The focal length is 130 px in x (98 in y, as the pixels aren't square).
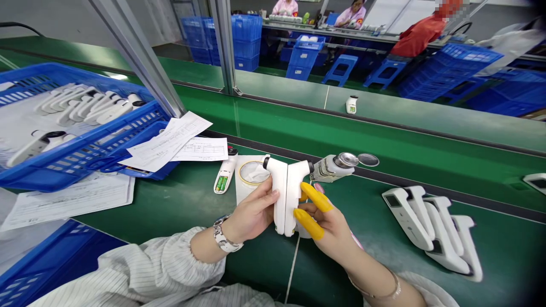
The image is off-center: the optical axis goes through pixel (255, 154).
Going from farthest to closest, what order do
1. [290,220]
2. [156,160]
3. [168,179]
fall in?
[168,179] → [156,160] → [290,220]

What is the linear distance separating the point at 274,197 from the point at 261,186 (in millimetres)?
36

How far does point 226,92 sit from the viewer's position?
2.029ft

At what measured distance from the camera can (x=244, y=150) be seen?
40.7cm

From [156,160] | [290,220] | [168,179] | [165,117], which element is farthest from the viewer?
[165,117]

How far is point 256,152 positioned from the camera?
0.40m

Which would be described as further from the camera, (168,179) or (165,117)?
(165,117)

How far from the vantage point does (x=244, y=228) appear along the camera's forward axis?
184 mm

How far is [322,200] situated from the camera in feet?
0.63

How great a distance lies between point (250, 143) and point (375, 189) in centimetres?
38.1

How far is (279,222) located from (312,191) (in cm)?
7.5

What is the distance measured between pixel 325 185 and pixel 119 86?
2.568 feet

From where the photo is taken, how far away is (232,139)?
441 mm

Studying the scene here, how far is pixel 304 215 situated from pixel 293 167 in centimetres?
9.2

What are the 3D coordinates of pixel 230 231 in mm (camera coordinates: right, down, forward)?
(-36, 145, 189)

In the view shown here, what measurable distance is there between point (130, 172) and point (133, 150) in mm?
90

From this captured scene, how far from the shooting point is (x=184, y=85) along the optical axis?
24.21 inches

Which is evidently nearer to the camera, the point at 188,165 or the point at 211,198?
the point at 211,198

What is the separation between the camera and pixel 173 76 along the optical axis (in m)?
0.70

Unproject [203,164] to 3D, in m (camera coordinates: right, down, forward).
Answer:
(-0.143, 0.034, 0.362)

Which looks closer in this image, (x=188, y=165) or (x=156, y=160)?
(x=156, y=160)

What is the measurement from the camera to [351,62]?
2038 millimetres

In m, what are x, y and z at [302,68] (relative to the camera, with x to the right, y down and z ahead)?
(0.772, -1.899, 2.210)
